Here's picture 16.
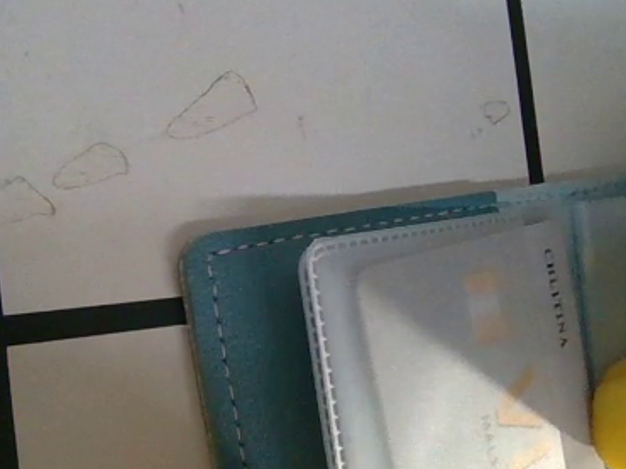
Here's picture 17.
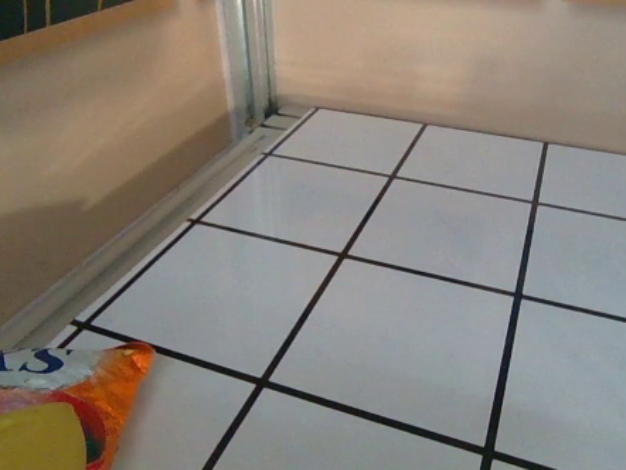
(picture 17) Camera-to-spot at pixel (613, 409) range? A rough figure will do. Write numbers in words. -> two hundred twenty-eight millimetres
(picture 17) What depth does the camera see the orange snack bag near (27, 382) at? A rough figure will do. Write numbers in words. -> two hundred ten millimetres
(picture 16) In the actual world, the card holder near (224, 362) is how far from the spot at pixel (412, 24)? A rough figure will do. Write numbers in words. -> sixty-eight millimetres
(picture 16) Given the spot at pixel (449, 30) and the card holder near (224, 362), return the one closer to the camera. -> the card holder near (224, 362)
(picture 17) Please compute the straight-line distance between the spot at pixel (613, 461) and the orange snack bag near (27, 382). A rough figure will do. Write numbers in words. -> two hundred twenty-three millimetres
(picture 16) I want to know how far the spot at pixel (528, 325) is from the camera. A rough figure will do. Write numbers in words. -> one hundred nineteen millimetres
